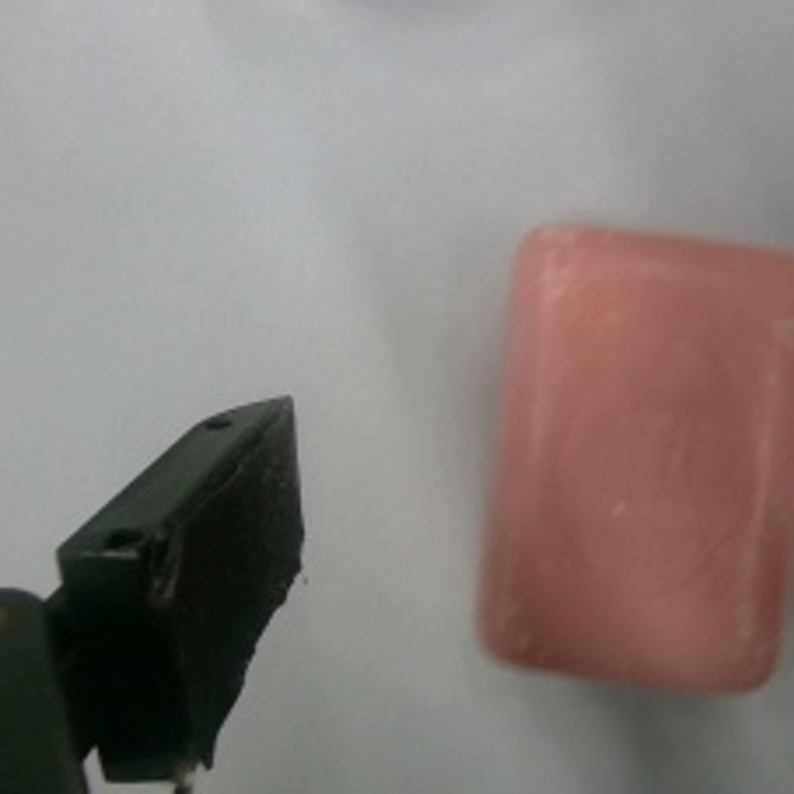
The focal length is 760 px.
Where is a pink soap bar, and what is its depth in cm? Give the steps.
Pixel: (652, 501)
Edge pixels: (626, 680), (675, 235)
Apparent size = √((675 - 626)² + (680 - 235)²) = 448 px
Real size ≈ 7.5 cm
Depth = focal length · real size / apparent size = 760 · 7.5 / 448 = 12.7 cm
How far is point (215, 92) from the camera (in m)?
0.152
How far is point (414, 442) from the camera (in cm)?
15.5
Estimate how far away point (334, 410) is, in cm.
15.5
